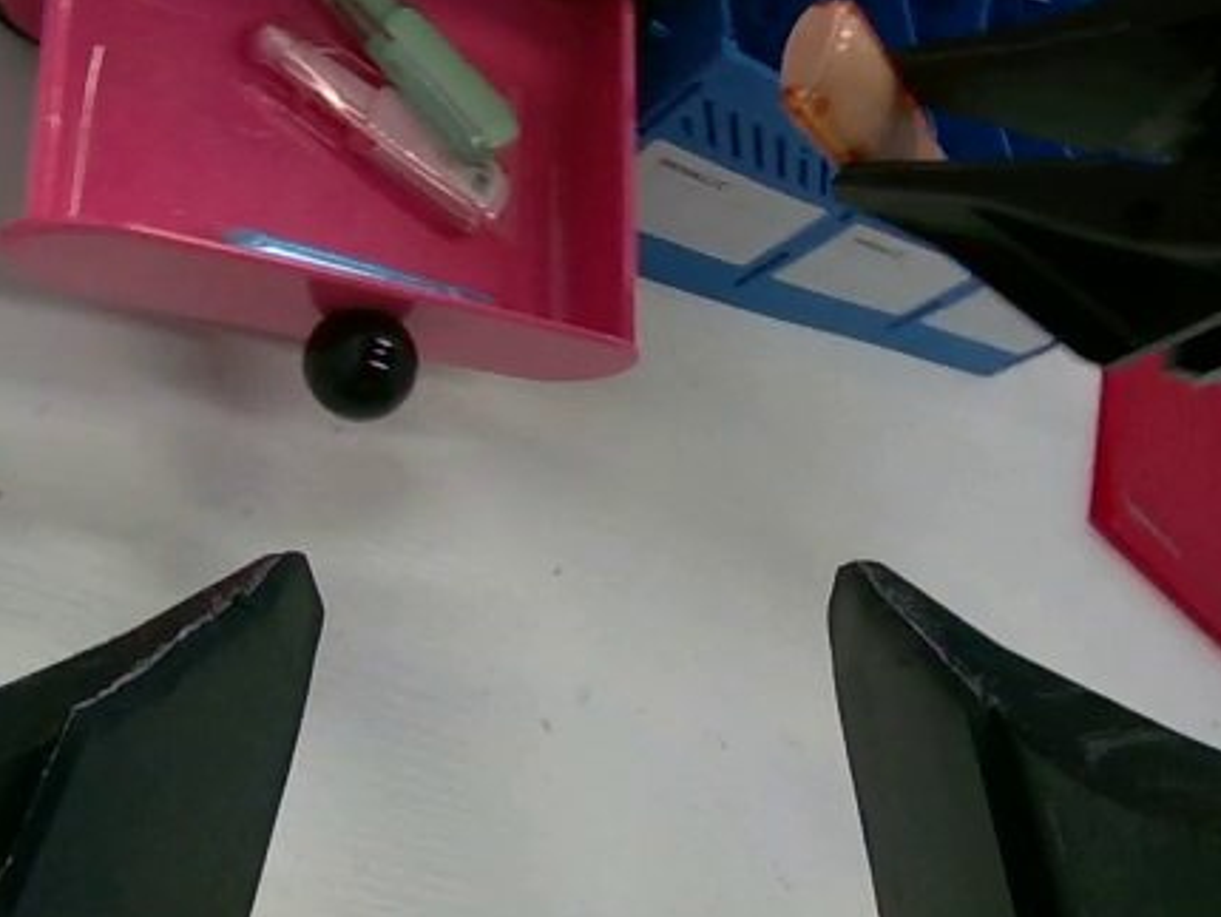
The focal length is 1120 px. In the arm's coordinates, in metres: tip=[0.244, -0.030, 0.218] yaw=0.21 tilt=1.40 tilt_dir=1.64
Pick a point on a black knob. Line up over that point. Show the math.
Black knob: pixel (362, 359)
Spot straight below the gripper: (116, 791)
Gap right in the picture ~ 0.019 m
Gap up in the picture ~ 0.100 m
Picture right, in the arm's axes = (cos(yaw), sin(yaw)) = (cos(0.21), sin(0.21)) = (0.978, 0.208)
Picture up, in the arm's axes = (-sin(yaw), cos(yaw)) = (-0.208, 0.978)
Move = gap right * picture right + gap up * picture up = 0.019 * (0.978, 0.208) + 0.100 * (-0.208, 0.978) = (-0.002, 0.102) m
Goal = tip + move = (0.244, -0.030) + (-0.002, 0.102) = (0.242, 0.072) m
Length of the move = sqrt((-0.002)**2 + 0.102**2) = 0.102 m
Lined up before moving (within 0.02 m)? 0.102 >= 0.02, so no
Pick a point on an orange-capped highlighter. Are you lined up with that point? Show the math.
Orange-capped highlighter: pixel (847, 97)
Spot straight below the gripper: (116, 791)
Gap right in the picture ~ 0.068 m
Gap up in the picture ~ 0.124 m
Picture right, in the arm's axes = (cos(yaw), sin(yaw)) = (cos(0.21), sin(0.21)) = (0.978, 0.208)
Picture up, in the arm's axes = (-sin(yaw), cos(yaw)) = (-0.208, 0.978)
Move = gap right * picture right + gap up * picture up = 0.068 * (0.978, 0.208) + 0.124 * (-0.208, 0.978) = (0.041, 0.135) m
Goal = tip + move = (0.244, -0.030) + (0.041, 0.135) = (0.285, 0.105) m
Length of the move = sqrt(0.041**2 + 0.135**2) = 0.141 m
Lined up (within 0.02 m)? 0.141 >= 0.02, so no
